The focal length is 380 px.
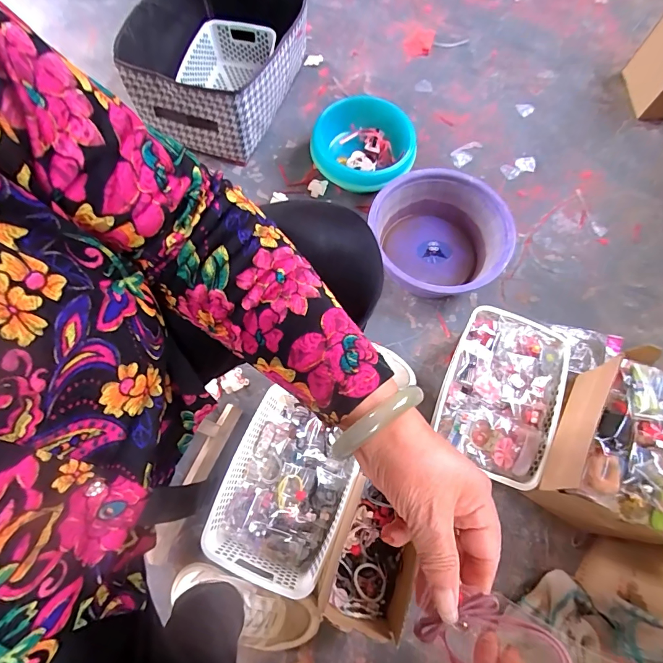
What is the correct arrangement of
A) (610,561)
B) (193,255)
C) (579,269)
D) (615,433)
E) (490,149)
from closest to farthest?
1. (193,255)
2. (615,433)
3. (610,561)
4. (579,269)
5. (490,149)

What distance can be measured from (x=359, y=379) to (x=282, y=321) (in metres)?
0.067

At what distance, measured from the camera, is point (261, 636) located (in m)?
0.596

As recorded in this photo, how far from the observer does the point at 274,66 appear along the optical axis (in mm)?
901

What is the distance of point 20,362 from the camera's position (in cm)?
17.9

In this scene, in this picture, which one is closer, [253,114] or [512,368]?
[512,368]

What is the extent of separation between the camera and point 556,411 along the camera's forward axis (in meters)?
0.686

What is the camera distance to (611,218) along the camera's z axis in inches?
36.25

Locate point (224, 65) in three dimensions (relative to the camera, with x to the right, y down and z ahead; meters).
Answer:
(-0.317, -0.784, 1.133)

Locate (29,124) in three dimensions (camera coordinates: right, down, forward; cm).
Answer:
(-13.9, -9.5, 17.7)

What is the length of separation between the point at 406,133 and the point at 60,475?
0.919 meters

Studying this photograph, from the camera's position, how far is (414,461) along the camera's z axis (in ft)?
0.748

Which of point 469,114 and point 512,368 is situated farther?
point 469,114

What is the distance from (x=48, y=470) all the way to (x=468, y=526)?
239 mm

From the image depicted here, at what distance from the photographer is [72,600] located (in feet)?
0.740

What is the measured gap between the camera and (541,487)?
0.628 meters

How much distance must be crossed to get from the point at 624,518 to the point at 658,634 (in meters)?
0.134

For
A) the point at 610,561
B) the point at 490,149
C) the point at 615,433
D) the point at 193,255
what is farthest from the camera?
the point at 490,149

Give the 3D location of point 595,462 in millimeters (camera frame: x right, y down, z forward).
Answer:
(367, 182, 533)

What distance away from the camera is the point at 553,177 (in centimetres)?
96.8

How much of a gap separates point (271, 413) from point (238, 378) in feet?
0.366

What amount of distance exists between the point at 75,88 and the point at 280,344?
17.9cm

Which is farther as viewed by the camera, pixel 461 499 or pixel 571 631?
pixel 571 631
